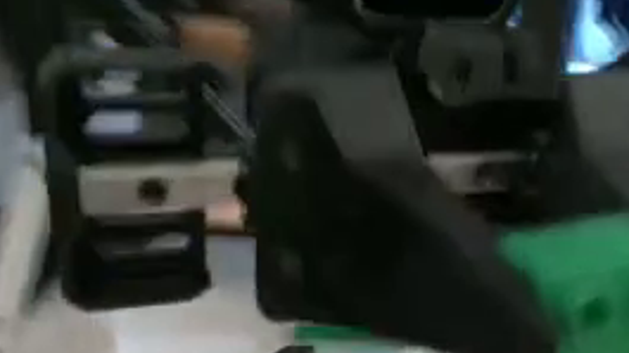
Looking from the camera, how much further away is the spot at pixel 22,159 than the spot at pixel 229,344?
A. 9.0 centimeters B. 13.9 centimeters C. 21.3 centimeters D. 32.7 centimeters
A
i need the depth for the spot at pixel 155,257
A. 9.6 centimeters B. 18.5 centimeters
B
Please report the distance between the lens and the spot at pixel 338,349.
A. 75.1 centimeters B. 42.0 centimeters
B
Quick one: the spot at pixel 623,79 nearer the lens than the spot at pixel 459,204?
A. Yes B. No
B
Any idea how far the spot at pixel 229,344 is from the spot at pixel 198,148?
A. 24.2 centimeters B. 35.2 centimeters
B
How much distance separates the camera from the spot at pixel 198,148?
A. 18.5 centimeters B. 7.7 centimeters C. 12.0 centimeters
A
